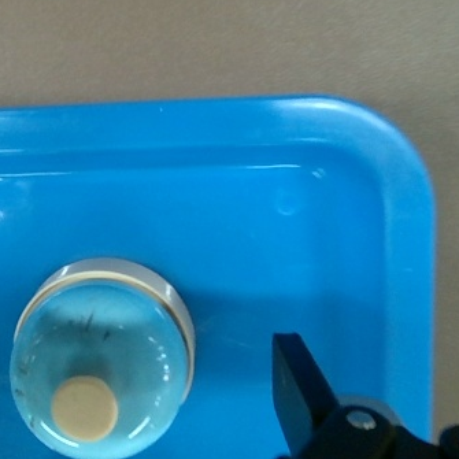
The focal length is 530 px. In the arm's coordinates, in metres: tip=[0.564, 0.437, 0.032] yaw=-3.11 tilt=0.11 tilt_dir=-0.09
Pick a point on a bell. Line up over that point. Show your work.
Bell: pixel (102, 356)
Where the gripper would land: (116, 344)
Gap right in the image: about -0.003 m
Gap up in the image: about -0.002 m
Image right, in the arm's axes = (cos(yaw), sin(yaw)) = (cos(-3.11), sin(-3.11)) = (-1.000, -0.032)
Image up, in the arm's axes = (-sin(yaw), cos(yaw)) = (0.032, -1.000)
Move = gap right * image right + gap up * image up = -0.003 * (-1.000, -0.032) + (-0.002) * (0.032, -1.000) = (0.003, 0.002) m
Goal = tip + move = (0.564, 0.437) + (0.003, 0.002) = (0.567, 0.439) m
Distance to move = sqrt(0.003^2 + 0.002^2) = 0.004 m
Lined up before moving (within 0.02 m)? 0.004 < 0.02, so yes
